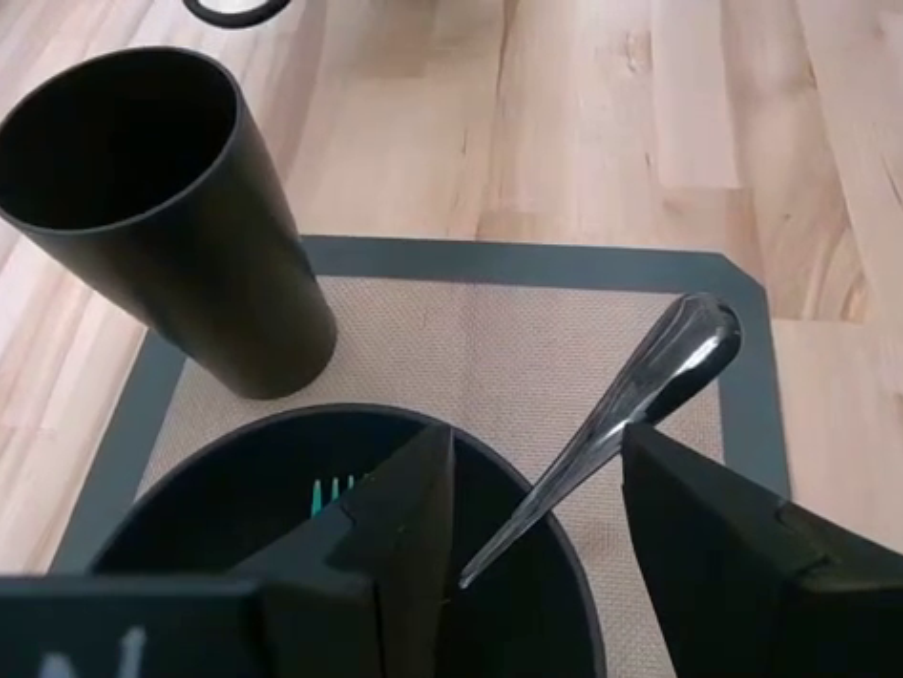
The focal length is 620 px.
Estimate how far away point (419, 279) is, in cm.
30.5
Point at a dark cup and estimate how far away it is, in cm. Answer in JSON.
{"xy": [130, 178], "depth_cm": 21.7}
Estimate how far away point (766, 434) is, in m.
0.257
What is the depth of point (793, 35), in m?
0.376
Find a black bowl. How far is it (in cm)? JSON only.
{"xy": [228, 503], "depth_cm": 19.1}
